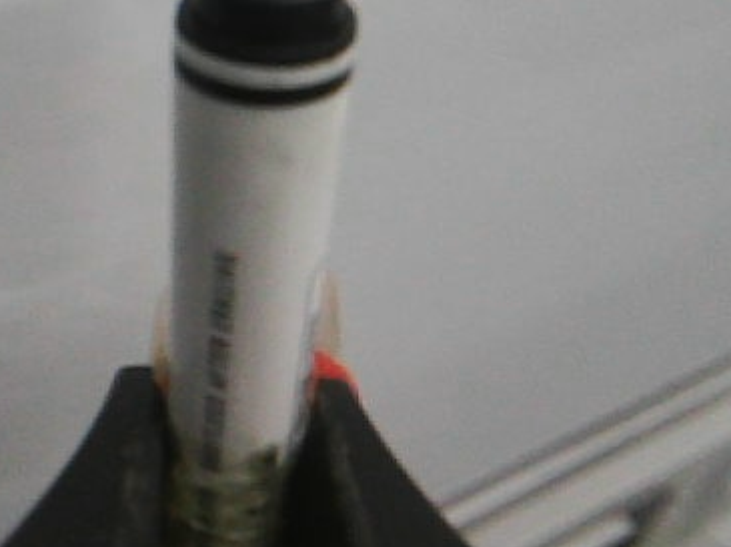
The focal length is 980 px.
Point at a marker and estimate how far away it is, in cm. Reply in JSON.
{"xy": [267, 17], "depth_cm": 7.4}
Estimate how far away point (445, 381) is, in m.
0.218
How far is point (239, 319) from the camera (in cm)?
8.9
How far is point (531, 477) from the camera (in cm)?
27.6
